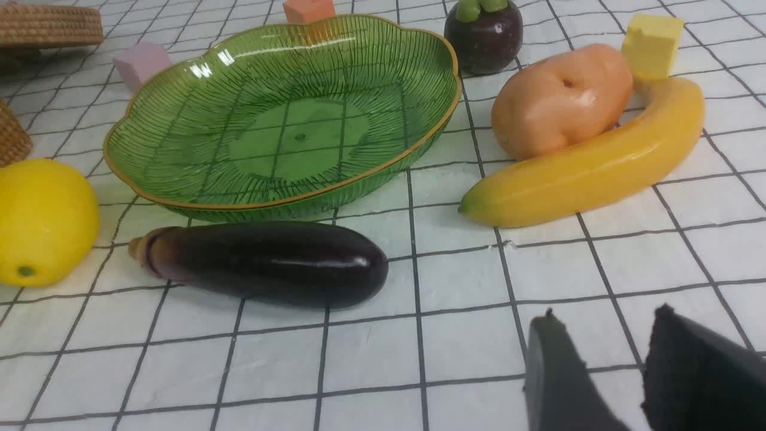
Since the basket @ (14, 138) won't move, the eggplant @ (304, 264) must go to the left in the image to meet it.
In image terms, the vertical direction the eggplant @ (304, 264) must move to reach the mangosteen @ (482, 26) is up.
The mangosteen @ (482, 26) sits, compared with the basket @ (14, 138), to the right in the photo.
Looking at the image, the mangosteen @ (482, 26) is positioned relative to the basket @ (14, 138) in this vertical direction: up.
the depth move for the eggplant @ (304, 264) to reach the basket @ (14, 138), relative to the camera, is farther
